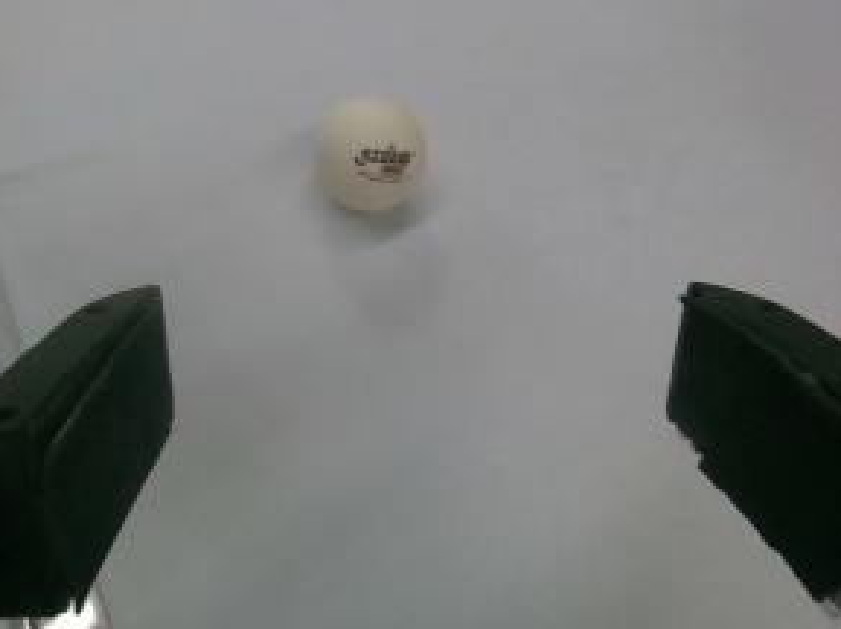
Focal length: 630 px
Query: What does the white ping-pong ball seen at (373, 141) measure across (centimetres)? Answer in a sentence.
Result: The white ping-pong ball seen at (373, 141) measures 3.7 cm across.
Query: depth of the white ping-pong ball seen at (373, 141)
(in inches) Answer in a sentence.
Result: From where the picture was taken, the white ping-pong ball seen at (373, 141) is about 8.1 in away.
